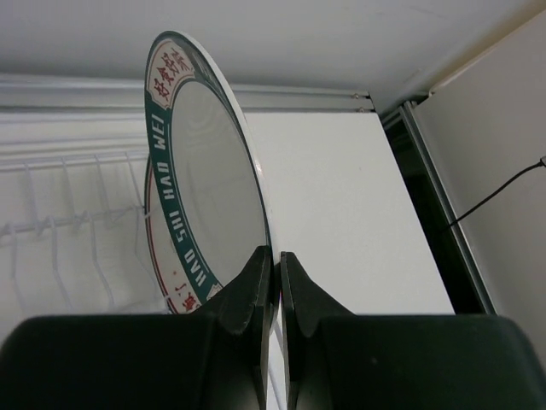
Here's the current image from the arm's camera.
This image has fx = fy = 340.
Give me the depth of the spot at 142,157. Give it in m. 0.387 meters
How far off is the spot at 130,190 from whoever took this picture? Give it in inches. 14.5 inches
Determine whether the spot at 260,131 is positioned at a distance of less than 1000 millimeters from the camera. yes
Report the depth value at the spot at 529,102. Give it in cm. 60.0 centimeters
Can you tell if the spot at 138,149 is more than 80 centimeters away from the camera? no
